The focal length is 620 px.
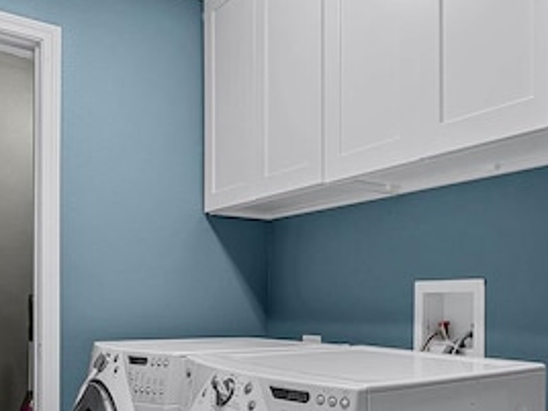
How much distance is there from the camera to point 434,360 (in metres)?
1.64

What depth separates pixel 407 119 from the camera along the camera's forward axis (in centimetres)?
176

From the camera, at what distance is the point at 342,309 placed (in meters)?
2.45

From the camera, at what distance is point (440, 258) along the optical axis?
2.04m

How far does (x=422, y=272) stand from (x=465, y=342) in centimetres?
30

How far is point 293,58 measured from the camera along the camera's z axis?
2.30 metres

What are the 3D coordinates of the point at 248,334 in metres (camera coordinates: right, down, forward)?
(-0.11, 0.61, 2.90)

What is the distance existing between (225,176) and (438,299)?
1.09m

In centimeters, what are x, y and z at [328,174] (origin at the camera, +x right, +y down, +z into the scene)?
(19, -9, 208)

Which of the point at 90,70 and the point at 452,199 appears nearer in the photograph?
the point at 452,199

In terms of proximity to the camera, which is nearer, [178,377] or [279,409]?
[279,409]

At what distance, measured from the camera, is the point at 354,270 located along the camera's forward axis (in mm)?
2410

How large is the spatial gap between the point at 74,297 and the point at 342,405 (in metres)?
1.64

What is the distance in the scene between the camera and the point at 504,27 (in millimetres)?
1491

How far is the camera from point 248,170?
8.33ft

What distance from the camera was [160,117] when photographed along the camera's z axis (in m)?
2.82

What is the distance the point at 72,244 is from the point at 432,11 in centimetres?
161

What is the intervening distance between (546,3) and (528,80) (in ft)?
0.54

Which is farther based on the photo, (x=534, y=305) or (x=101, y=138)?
(x=101, y=138)

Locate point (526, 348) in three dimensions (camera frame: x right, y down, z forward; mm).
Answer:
(738, 415, 1708)

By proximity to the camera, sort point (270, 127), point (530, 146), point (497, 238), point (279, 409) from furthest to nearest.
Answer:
point (270, 127) → point (497, 238) → point (530, 146) → point (279, 409)

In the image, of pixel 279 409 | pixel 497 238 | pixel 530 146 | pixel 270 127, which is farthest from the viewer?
pixel 270 127

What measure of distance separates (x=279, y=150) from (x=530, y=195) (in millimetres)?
941
